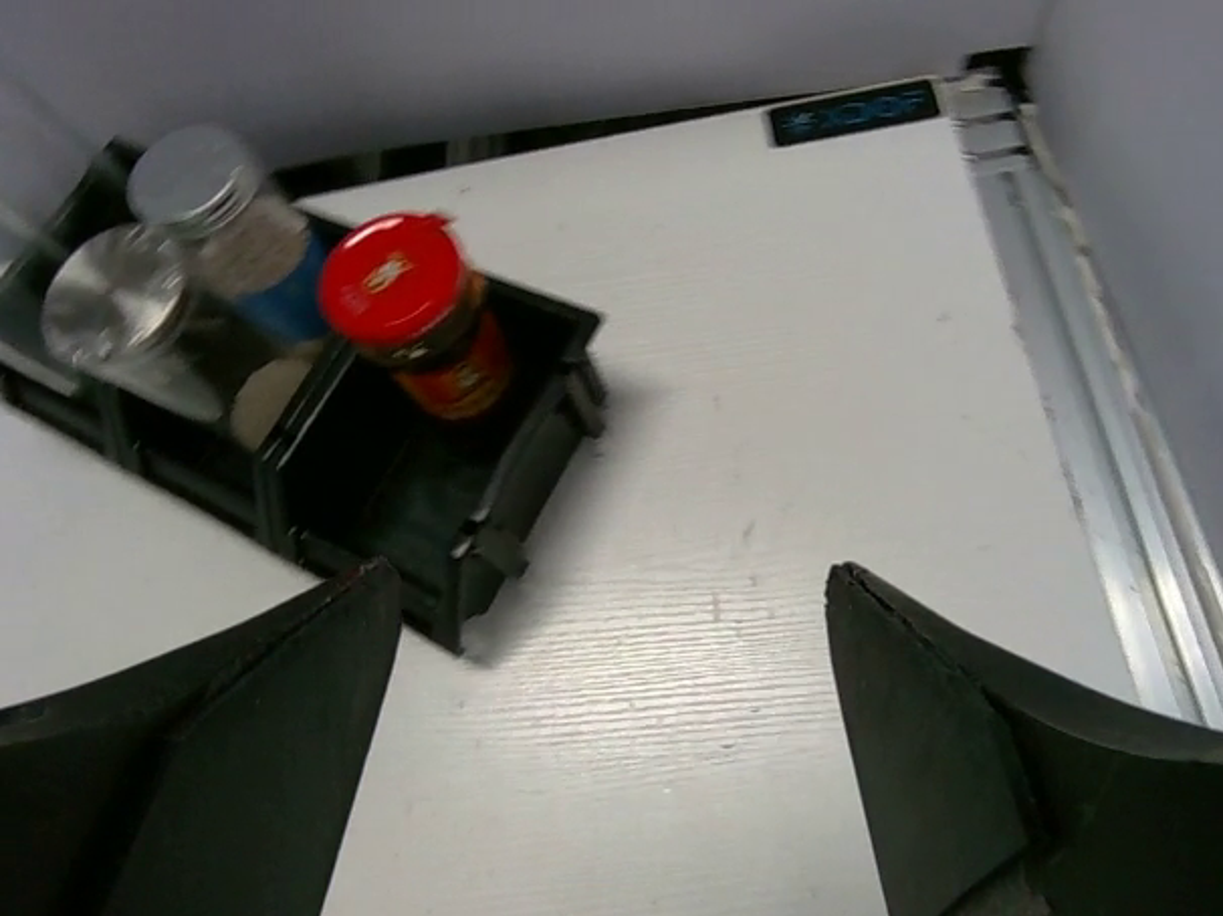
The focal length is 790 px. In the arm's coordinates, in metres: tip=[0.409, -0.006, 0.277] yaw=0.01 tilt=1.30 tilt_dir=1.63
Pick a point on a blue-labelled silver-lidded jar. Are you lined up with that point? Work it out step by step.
Blue-labelled silver-lidded jar: pixel (198, 186)
Going straight down, the gripper lands at: (730, 733)
Gap right in the image ~ -0.225 m
Gap up in the image ~ 0.231 m
Image right, in the arm's axes = (cos(yaw), sin(yaw)) = (cos(0.01), sin(0.01)) = (1.000, 0.010)
Image up, in the arm's axes = (-sin(yaw), cos(yaw)) = (-0.010, 1.000)
Move = gap right * image right + gap up * image up = -0.225 * (1.000, 0.010) + 0.231 * (-0.010, 1.000) = (-0.227, 0.229) m
New position = tip + move = (0.409, -0.006) + (-0.227, 0.229) = (0.182, 0.223) m
Length of the move = sqrt((-0.227)**2 + 0.229**2) = 0.322 m
Lined up (within 0.02 m)? 0.322 >= 0.02, so no
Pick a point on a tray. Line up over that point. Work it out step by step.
Tray: pixel (356, 479)
Going straight down, the gripper lands at: (730, 733)
Gap right in the image ~ -0.203 m
Gap up in the image ~ 0.138 m
Image right, in the arm's axes = (cos(yaw), sin(yaw)) = (cos(0.01), sin(0.01)) = (1.000, 0.010)
Image up, in the arm's axes = (-sin(yaw), cos(yaw)) = (-0.010, 1.000)
Move = gap right * image right + gap up * image up = -0.203 * (1.000, 0.010) + 0.138 * (-0.010, 1.000) = (-0.204, 0.136) m
New position = tip + move = (0.409, -0.006) + (-0.204, 0.136) = (0.205, 0.130) m
Length of the move = sqrt((-0.204)**2 + 0.136**2) = 0.245 m
Lined up before moving (within 0.02 m)? 0.245 >= 0.02, so no
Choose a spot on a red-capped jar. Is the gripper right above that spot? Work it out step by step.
Red-capped jar: pixel (400, 293)
Going straight down, the gripper lands at: (730, 733)
Gap right in the image ~ -0.123 m
Gap up in the image ~ 0.169 m
Image right, in the arm's axes = (cos(yaw), sin(yaw)) = (cos(0.01), sin(0.01)) = (1.000, 0.010)
Image up, in the arm's axes = (-sin(yaw), cos(yaw)) = (-0.010, 1.000)
Move = gap right * image right + gap up * image up = -0.123 * (1.000, 0.010) + 0.169 * (-0.010, 1.000) = (-0.125, 0.168) m
New position = tip + move = (0.409, -0.006) + (-0.125, 0.168) = (0.284, 0.162) m
Length of the move = sqrt((-0.125)**2 + 0.168**2) = 0.209 m
Lined up (within 0.02 m)? 0.209 >= 0.02, so no
